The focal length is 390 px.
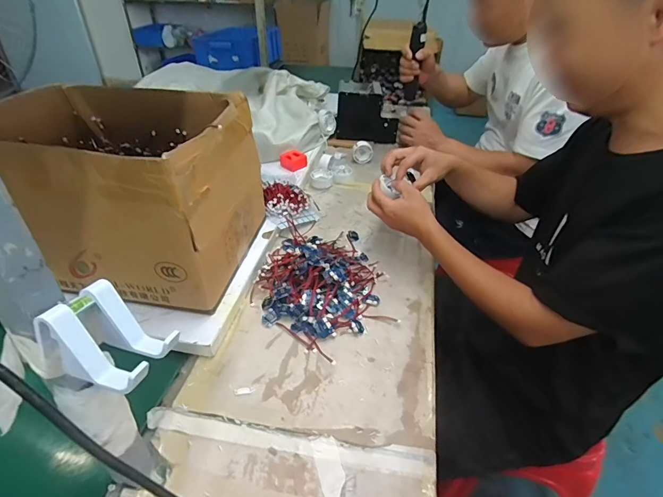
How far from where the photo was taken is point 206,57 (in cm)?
169.7

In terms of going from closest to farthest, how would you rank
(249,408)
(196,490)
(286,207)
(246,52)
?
(196,490) < (249,408) < (286,207) < (246,52)

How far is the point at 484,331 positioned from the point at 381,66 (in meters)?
1.122

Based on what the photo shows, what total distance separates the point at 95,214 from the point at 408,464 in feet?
1.623

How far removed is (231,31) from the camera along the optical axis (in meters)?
1.651

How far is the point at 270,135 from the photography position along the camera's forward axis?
0.965 meters

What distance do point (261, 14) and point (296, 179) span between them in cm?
109.2

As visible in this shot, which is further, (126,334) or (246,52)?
(246,52)

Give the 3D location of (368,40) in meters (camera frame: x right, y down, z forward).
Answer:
(0.129, -0.716, 1.339)

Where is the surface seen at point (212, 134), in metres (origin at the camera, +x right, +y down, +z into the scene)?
(-0.157, -0.152, 0.516)

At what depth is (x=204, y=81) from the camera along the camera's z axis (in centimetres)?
108.3

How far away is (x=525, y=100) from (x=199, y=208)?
31.53 inches

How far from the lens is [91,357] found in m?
0.272

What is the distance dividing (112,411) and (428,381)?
0.378 metres

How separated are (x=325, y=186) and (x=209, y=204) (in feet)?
1.486

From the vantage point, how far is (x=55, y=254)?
0.564 m

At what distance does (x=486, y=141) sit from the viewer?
113.6cm

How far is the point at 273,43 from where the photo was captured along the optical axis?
2.007m

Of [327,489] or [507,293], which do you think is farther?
[507,293]

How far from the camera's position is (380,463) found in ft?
1.475

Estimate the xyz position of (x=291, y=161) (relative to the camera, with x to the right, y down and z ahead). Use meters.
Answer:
(-0.097, -0.214, 0.956)

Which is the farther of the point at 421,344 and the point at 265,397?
the point at 421,344

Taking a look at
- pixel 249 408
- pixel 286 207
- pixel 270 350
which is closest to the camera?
pixel 249 408
